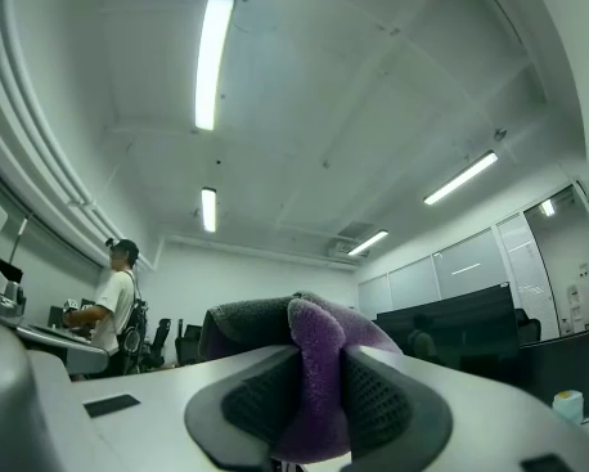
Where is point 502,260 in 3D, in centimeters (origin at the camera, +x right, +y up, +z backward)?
(303.3, -31.4, -192.5)

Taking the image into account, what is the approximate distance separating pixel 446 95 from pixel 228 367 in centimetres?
329.1

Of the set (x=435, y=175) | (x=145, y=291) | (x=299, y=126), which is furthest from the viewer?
(x=145, y=291)

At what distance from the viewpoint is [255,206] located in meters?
3.98

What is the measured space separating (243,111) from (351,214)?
2.89 meters

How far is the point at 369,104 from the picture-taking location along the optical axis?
2.18m

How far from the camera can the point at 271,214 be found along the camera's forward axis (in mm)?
4224

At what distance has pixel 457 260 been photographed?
268.1 centimetres

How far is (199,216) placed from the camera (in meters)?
4.15

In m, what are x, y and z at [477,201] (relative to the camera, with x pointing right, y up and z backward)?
(3.027, 0.648, -2.432)

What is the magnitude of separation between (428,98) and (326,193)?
232.8cm

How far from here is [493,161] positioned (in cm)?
171.0

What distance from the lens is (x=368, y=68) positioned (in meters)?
1.77

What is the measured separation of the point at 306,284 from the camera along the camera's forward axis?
4.96m

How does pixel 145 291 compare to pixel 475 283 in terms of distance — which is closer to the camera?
pixel 475 283

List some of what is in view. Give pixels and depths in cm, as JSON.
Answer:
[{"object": "cloth", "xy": [315, 380], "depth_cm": 8.4}]

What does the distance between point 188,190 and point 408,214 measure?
14.944ft

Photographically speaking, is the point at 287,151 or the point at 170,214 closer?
the point at 287,151
